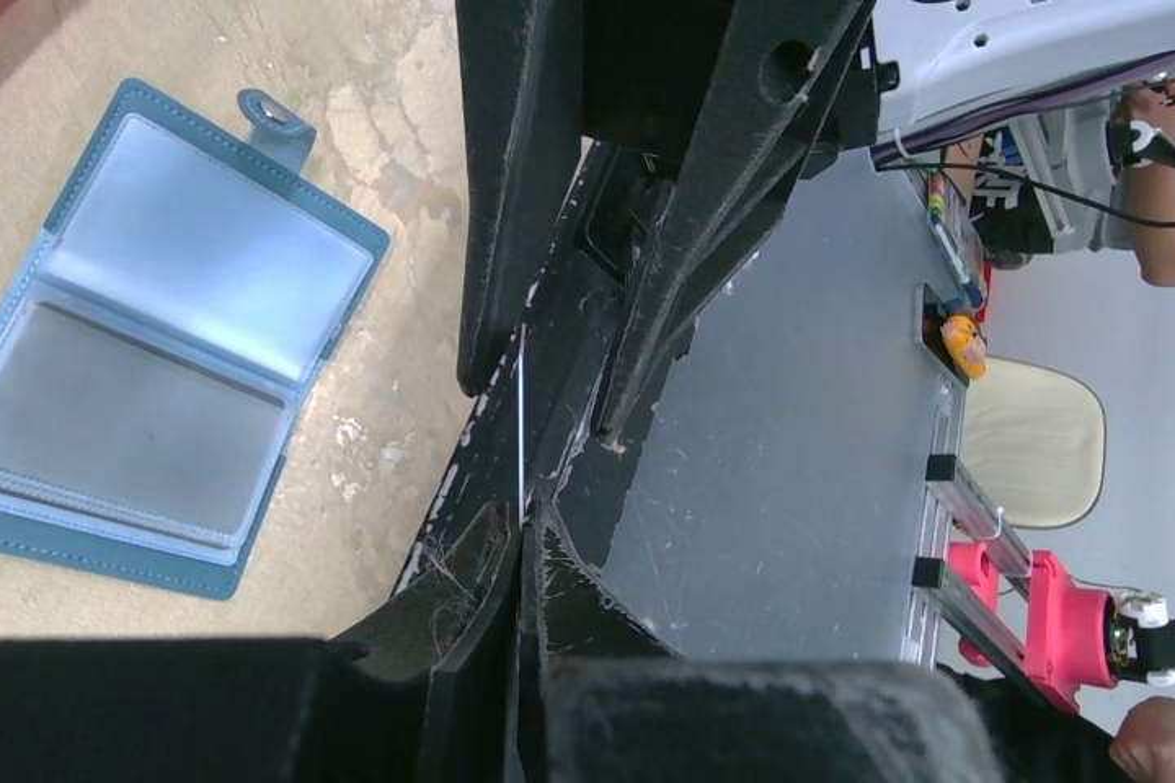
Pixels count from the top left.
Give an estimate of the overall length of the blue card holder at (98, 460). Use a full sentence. The real-world length of the blue card holder at (98, 460) comes to approximately 16.9 cm.
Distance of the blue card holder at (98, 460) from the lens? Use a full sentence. The blue card holder at (98, 460) appears at a camera distance of 22.9 cm.
